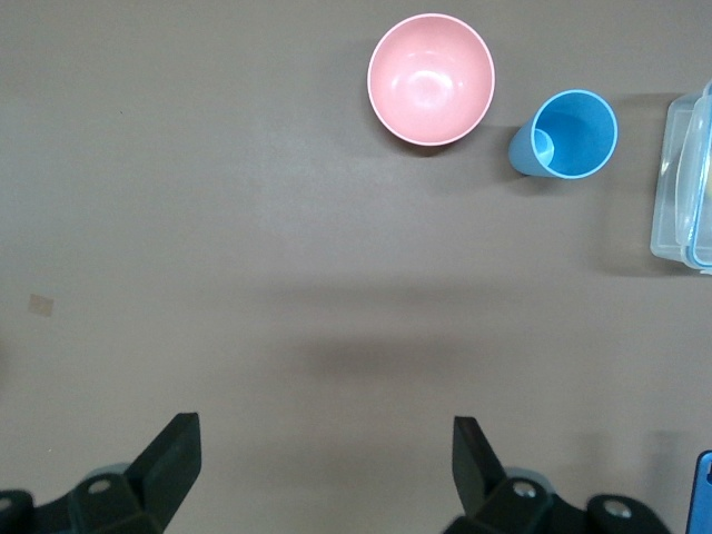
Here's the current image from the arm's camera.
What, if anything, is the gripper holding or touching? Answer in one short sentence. The gripper isn't holding or touching anything.
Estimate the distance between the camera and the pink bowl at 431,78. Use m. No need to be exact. 0.49
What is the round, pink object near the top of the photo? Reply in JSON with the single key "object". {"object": "bowl"}
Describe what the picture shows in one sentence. Two black gripper fingers reach in from the bottom over a plain grey surface that holds a pink bowl, a blue cup, a clear container at the right edge and part of a blue object in the lower right corner.
